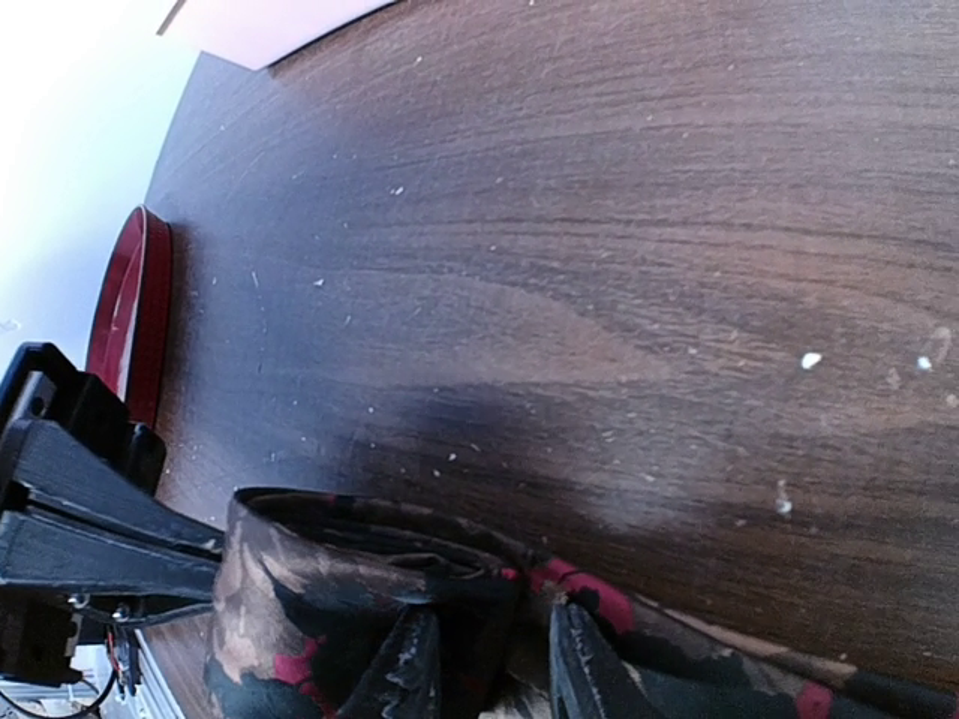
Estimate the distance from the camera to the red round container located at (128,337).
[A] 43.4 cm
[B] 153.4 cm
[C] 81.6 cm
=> A
